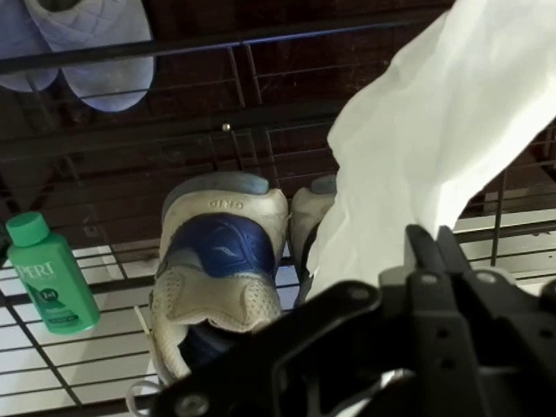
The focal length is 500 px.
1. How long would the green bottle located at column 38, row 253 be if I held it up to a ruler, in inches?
3.8
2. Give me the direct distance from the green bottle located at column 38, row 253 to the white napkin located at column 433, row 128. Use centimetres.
30.2
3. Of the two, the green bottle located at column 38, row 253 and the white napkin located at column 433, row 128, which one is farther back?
green bottle
